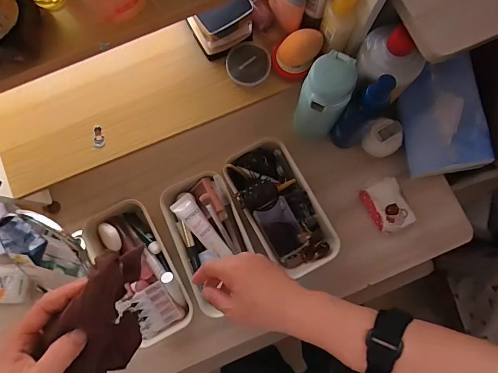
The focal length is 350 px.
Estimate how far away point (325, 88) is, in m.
0.429
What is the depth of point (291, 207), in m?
0.491
